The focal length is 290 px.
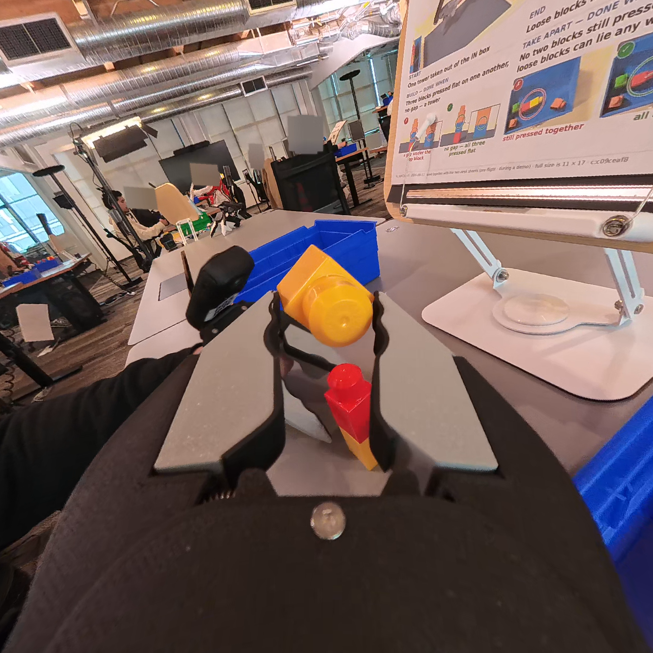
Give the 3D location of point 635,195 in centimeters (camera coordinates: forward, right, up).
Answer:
(16.5, 17.9, 7.6)

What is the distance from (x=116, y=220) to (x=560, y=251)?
431.1cm

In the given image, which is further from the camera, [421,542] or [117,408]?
[117,408]

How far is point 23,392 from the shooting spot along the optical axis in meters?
2.610

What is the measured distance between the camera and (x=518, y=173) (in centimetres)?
22.2

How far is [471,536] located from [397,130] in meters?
0.395

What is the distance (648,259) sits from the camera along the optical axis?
1.169 ft

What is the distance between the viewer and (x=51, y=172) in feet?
12.491

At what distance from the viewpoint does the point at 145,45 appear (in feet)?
11.184

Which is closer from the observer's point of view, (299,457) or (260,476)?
(260,476)

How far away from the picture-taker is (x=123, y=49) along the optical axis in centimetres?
332.9

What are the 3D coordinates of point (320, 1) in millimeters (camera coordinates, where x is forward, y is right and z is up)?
(3836, -74, 4397)

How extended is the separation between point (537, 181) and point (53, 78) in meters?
6.739

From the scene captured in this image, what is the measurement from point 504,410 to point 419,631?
0.053 metres

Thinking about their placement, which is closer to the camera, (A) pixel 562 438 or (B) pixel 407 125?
(A) pixel 562 438

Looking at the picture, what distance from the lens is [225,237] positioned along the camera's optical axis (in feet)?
4.870

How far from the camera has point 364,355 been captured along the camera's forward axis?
1.238ft
